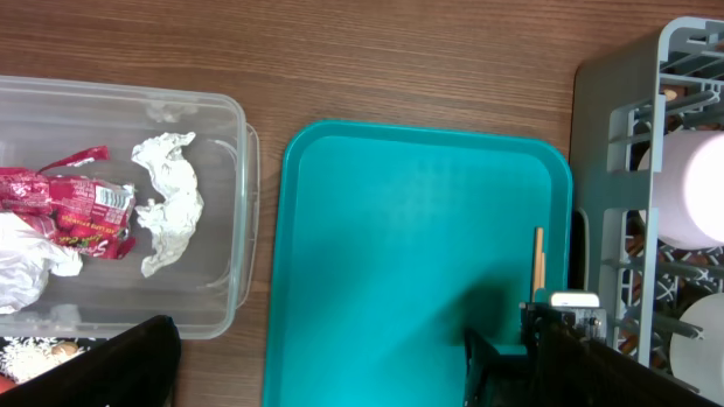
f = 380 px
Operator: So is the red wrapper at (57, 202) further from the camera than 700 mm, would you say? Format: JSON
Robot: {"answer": false}
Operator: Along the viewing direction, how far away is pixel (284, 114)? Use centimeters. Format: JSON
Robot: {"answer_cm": 39.3}
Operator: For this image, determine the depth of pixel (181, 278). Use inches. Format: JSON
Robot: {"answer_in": 14.8}
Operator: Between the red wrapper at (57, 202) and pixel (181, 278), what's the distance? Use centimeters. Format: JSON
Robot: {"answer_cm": 12.9}
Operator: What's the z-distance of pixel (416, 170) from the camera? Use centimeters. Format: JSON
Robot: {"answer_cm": 40.1}
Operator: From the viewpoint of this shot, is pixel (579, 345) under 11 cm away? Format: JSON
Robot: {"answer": true}
